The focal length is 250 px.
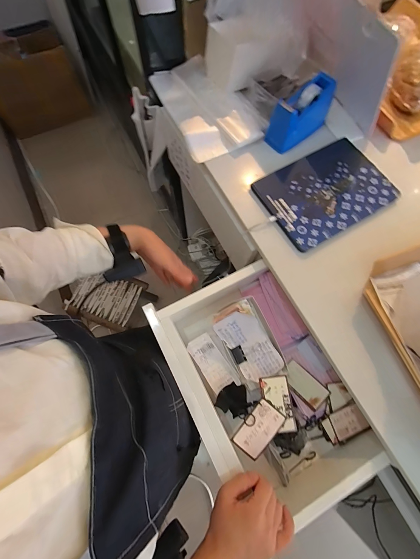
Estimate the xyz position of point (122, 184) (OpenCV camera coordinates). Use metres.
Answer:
(-0.610, -0.658, 1.721)

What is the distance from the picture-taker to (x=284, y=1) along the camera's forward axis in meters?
0.481

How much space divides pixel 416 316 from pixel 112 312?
3.296 ft

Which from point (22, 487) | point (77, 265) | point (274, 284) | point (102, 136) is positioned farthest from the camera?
point (102, 136)

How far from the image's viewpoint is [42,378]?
19.3cm

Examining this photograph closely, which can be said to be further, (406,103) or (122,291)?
(122,291)

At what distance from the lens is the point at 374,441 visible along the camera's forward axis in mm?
417

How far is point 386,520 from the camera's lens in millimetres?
807

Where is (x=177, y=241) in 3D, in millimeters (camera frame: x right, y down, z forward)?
(-173, -200, 1323)

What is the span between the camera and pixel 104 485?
0.180 meters

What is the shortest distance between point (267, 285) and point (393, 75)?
1.822ft

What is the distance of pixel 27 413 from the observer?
6.69 inches

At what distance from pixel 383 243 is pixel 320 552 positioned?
1519 millimetres

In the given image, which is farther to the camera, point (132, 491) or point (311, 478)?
point (311, 478)

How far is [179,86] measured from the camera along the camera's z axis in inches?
21.80

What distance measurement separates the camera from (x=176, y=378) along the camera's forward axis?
405mm

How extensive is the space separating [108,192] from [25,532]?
6.191 feet

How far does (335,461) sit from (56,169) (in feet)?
6.924

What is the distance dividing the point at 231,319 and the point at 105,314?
30.63 inches

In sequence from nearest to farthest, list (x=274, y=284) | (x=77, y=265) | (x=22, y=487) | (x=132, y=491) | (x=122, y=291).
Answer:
(x=22, y=487)
(x=132, y=491)
(x=77, y=265)
(x=274, y=284)
(x=122, y=291)

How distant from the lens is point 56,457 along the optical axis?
0.548 feet

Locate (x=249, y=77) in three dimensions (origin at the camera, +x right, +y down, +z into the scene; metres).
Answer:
(0.087, -0.446, 0.548)

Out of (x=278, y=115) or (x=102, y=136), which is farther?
(x=102, y=136)
